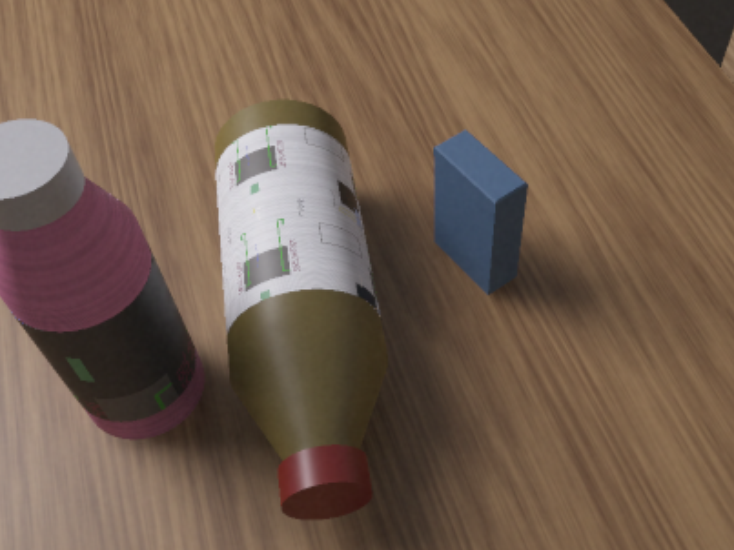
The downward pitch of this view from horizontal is 53°.
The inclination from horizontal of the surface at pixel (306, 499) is 90°.
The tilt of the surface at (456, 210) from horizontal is 90°.
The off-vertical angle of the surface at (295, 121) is 72°.
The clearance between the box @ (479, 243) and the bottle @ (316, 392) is 3.1cm.
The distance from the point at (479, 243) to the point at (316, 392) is 9.8cm.
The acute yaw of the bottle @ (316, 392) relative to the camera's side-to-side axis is 81°.
